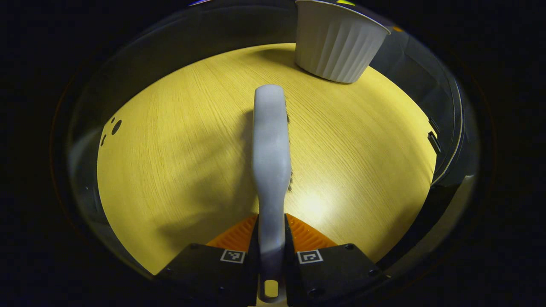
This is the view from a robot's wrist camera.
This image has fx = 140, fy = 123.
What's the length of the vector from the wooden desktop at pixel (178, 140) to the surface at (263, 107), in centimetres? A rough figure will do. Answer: It comes to 14 centimetres.
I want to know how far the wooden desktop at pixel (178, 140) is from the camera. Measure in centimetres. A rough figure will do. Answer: Around 16 centimetres.
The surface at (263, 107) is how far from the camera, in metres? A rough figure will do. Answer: It's roughly 0.12 metres from the lens.
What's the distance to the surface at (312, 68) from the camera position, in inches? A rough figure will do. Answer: 9 inches or so.
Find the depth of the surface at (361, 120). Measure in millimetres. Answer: Looks like 192 millimetres.
